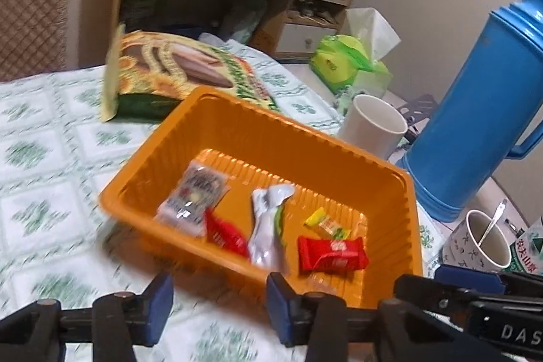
Looking at the frame, which way is the red packet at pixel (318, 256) from the white mug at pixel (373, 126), up or down?
1) up
2) down
2) down
is a 1 centimeter opening between the fingers too small for the red packet?
1) No
2) Yes
2) Yes
Identify the direction, left or right, in which the white mug must move to be horizontally centred in the picture.
1) left
2) right
1) left
